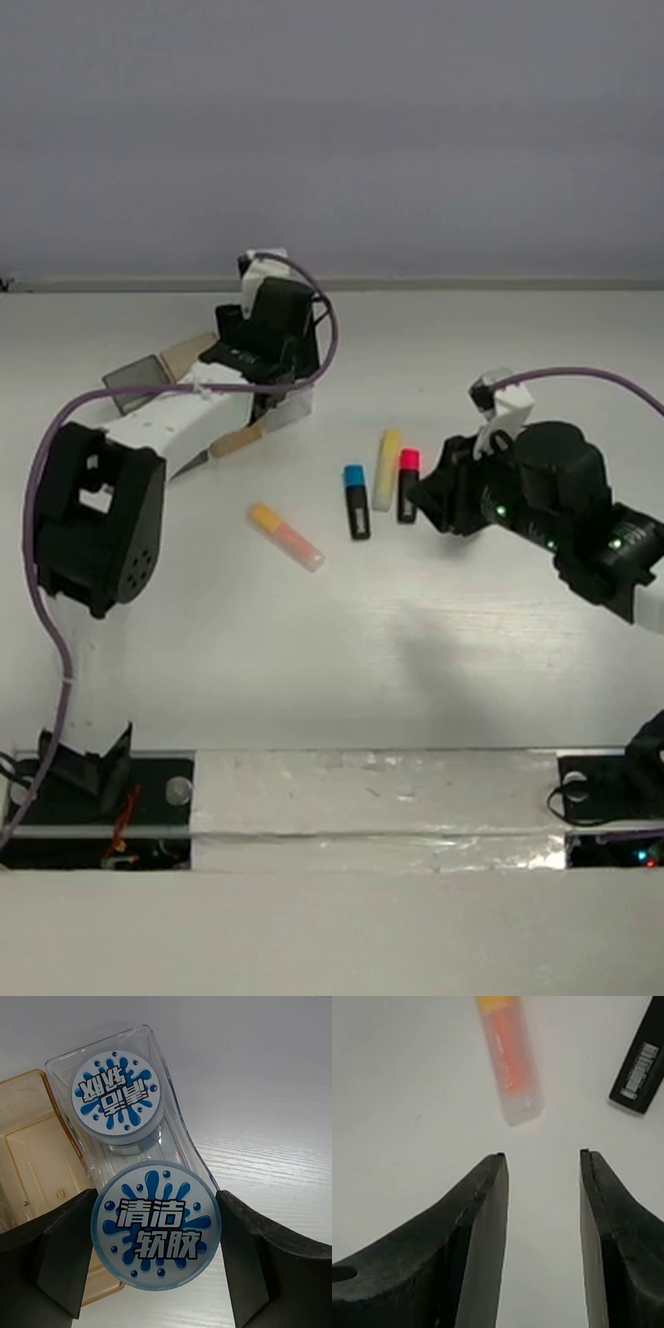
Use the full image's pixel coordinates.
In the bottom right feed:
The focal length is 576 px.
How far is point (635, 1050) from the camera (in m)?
0.327
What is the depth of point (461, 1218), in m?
0.099
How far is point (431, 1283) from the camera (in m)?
0.072
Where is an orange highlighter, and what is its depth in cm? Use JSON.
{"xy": [505, 1034], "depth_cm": 36.0}
